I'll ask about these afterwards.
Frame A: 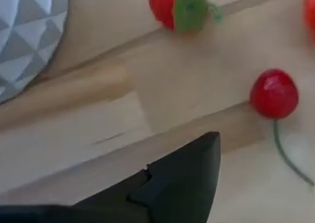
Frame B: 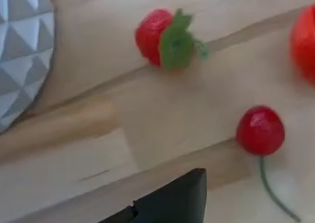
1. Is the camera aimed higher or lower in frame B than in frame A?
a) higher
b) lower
a
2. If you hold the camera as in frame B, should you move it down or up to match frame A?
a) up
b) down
b
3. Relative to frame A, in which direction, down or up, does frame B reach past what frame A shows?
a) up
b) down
a
